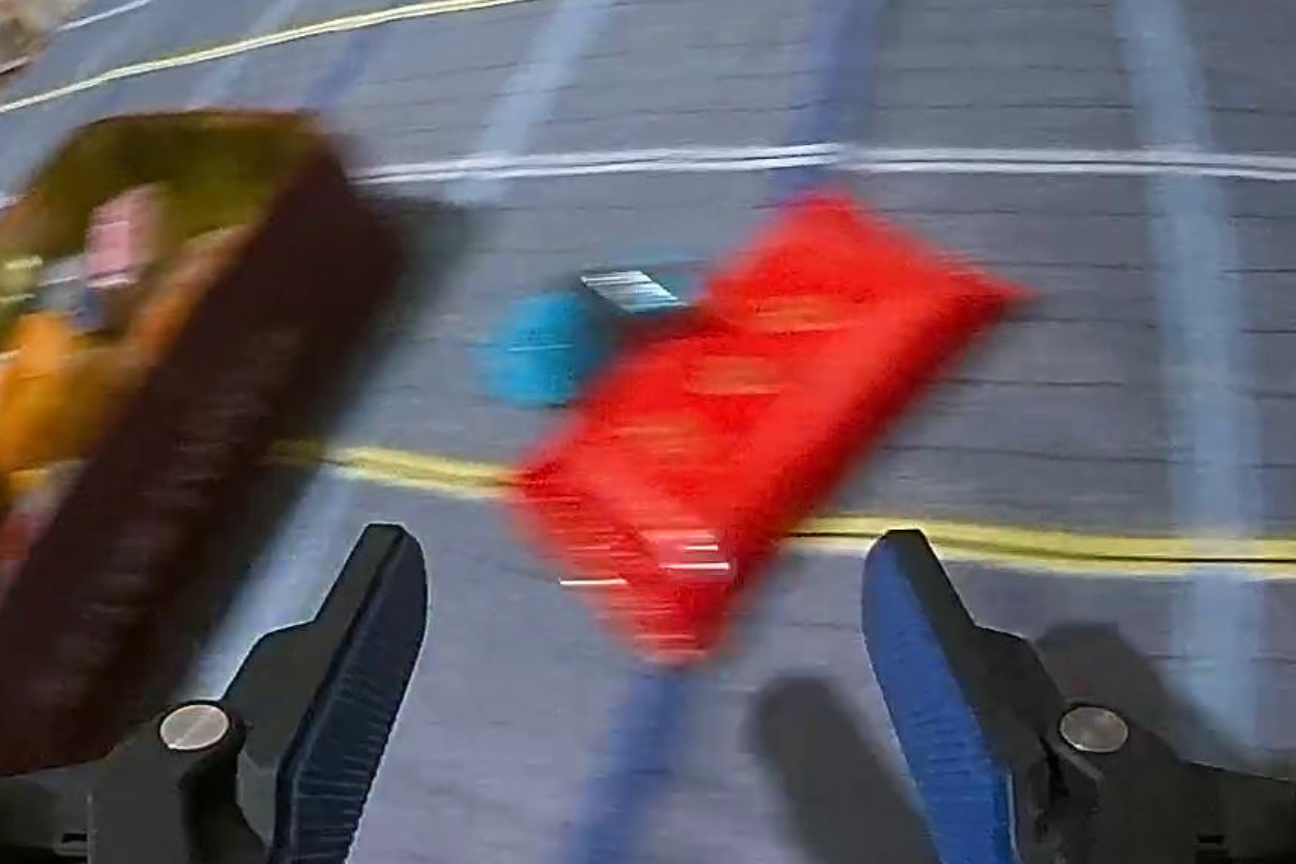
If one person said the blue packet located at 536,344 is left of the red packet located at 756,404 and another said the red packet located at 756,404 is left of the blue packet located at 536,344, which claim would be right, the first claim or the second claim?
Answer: the first claim
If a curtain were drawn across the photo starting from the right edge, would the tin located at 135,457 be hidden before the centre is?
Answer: no
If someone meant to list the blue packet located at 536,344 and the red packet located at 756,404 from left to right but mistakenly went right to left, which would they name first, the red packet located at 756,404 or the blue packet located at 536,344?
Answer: the red packet
